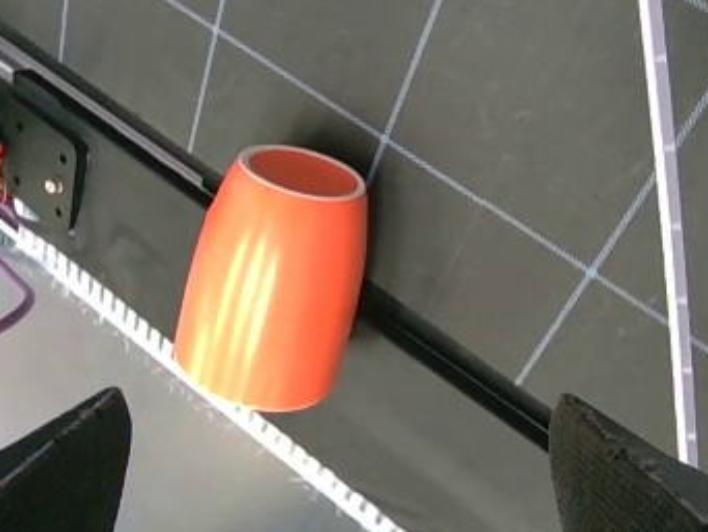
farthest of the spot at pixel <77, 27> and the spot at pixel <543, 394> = The spot at pixel <77, 27>.
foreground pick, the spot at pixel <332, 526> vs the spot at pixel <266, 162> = The spot at pixel <266, 162>.
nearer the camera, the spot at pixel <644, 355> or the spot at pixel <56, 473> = The spot at pixel <56, 473>.
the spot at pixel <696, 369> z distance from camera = 32.4cm.
